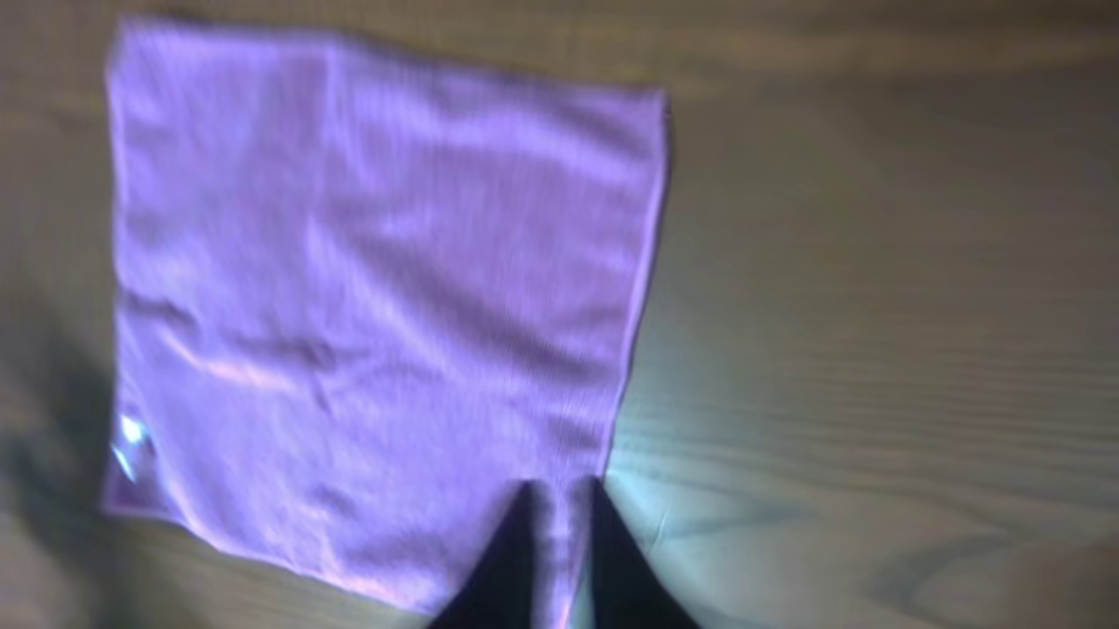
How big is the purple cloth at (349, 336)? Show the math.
True size ≈ 29.2 cm
Edges: (309, 574), (399, 52)
Size in pixels = sqrt((399 - 309)^2 + (574 - 52)^2) = 530 px
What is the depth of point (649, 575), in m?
0.062
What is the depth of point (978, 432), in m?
0.227
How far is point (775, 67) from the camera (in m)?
0.223
